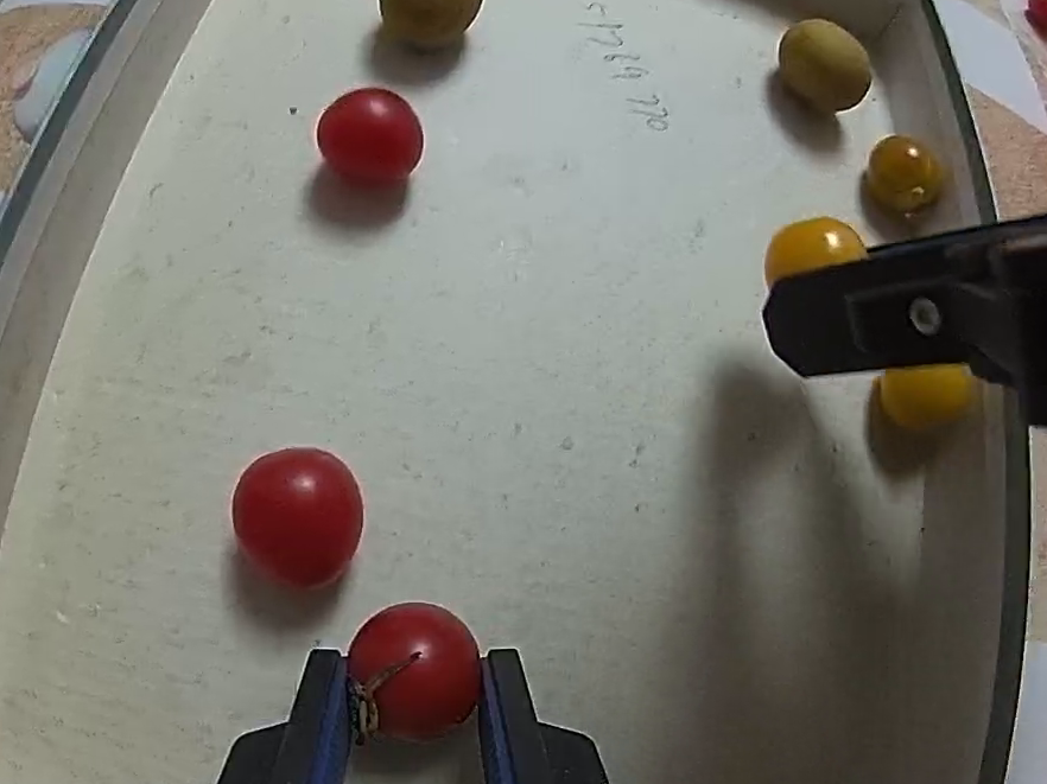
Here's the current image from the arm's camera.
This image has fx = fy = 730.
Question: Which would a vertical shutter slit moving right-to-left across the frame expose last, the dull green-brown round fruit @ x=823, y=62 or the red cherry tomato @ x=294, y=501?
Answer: the red cherry tomato

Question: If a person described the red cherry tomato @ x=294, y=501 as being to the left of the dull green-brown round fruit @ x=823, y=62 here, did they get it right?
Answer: yes

